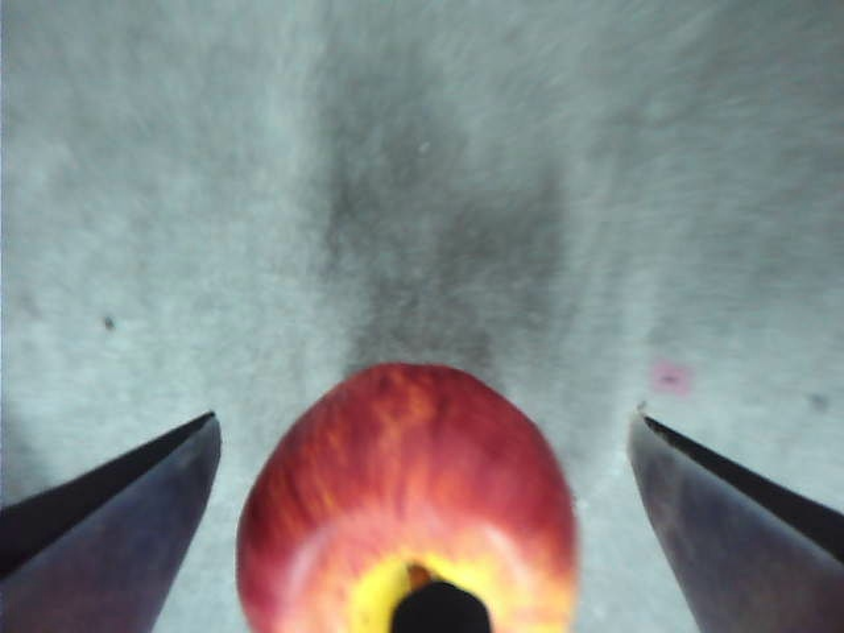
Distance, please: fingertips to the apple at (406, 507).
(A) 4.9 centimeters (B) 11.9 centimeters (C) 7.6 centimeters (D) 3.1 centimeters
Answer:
D
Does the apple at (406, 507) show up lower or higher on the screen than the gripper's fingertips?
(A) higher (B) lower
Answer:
B
